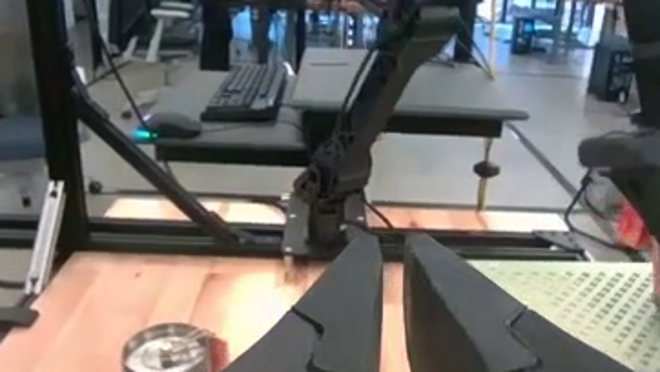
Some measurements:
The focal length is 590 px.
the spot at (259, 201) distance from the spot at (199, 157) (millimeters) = 176
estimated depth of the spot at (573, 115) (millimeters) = 4628
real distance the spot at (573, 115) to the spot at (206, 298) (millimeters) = 4456
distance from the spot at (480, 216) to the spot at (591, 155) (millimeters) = 590
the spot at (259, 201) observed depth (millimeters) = 1007
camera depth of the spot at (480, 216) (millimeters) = 1003
